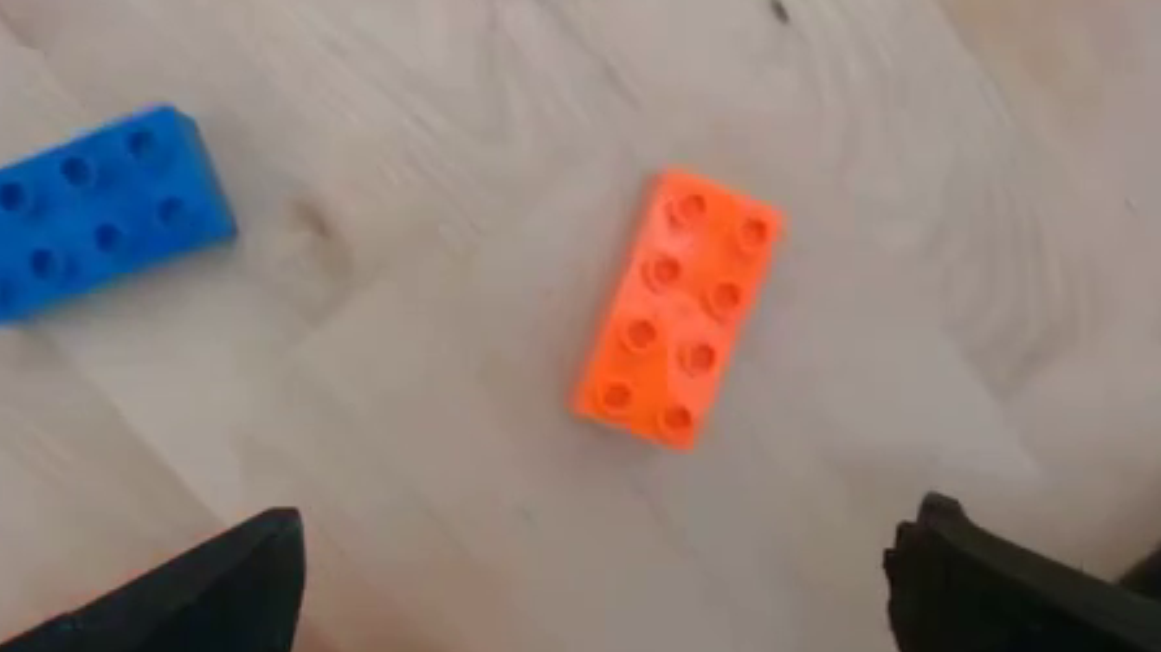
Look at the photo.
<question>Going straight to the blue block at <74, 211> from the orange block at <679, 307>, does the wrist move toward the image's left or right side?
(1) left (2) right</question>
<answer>1</answer>
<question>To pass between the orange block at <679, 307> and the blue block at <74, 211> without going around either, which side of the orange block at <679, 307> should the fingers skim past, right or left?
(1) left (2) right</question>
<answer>1</answer>
